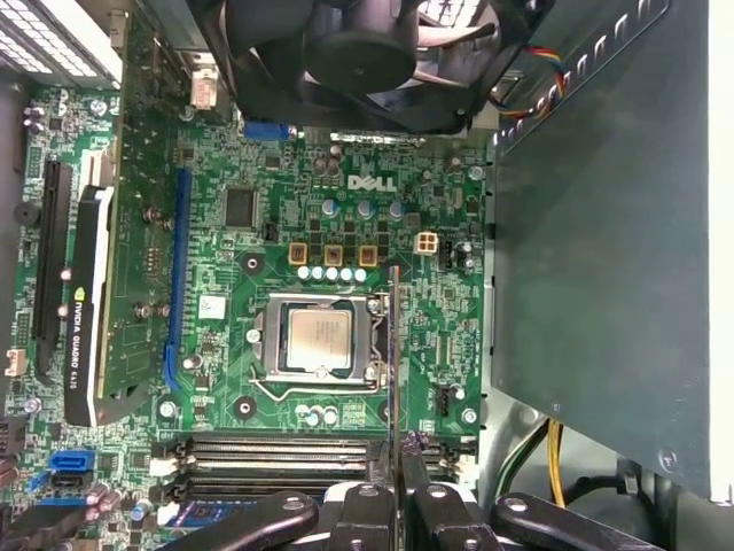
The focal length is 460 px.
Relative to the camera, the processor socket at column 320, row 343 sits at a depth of 23.6 cm.
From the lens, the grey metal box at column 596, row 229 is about 15.8 cm away.
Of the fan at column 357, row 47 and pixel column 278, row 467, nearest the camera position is the fan at column 357, row 47.
